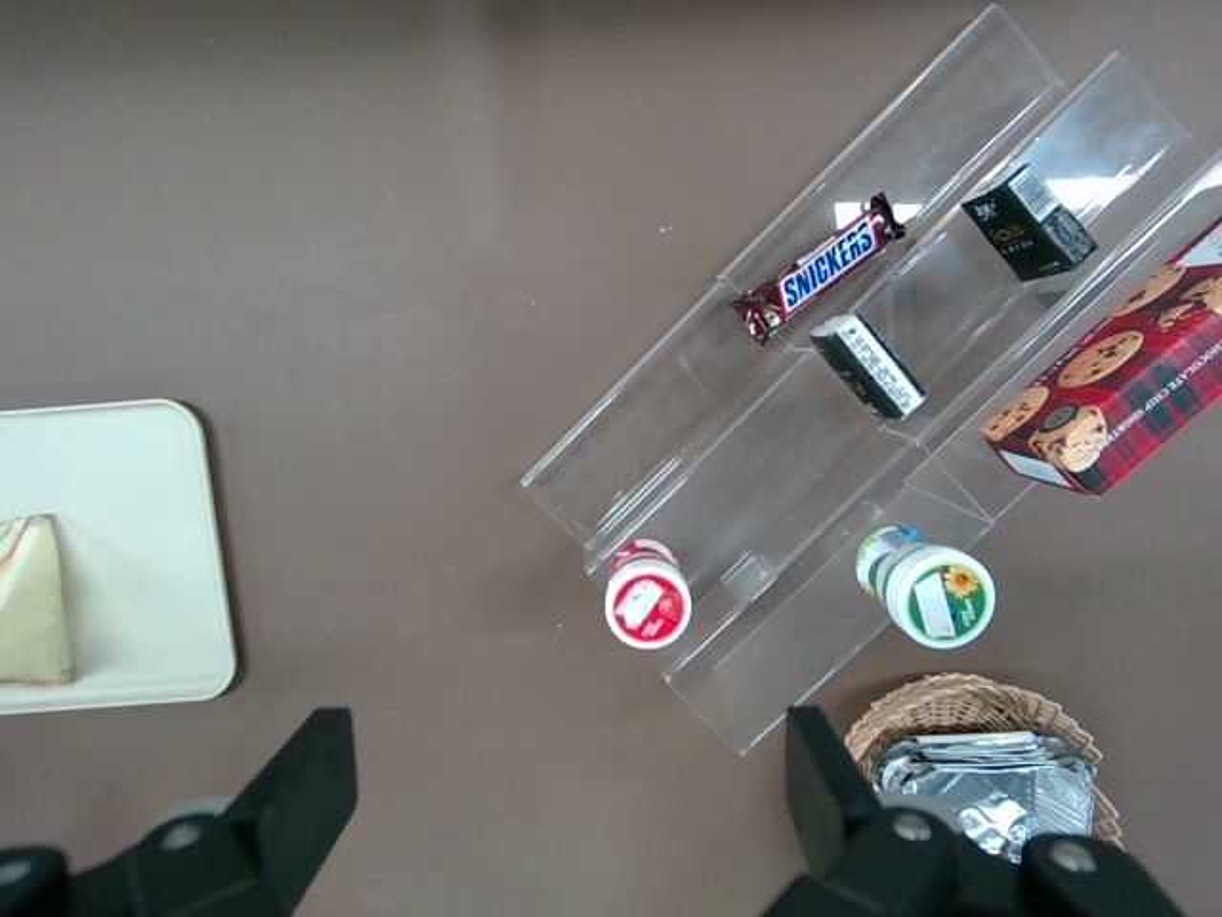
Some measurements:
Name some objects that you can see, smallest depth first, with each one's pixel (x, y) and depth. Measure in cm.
white green-labeled bottle: [942, 597]; 38.1 cm
white red-labeled bottle: [648, 598]; 43.2 cm
small black box: [1016, 213]; 45.3 cm
chocolate candy bar: [850, 346]; 45.8 cm
chocolate candy bar: [762, 310]; 53.4 cm
clear plastic tray: [762, 474]; 62.6 cm
wicker basket: [936, 703]; 62.6 cm

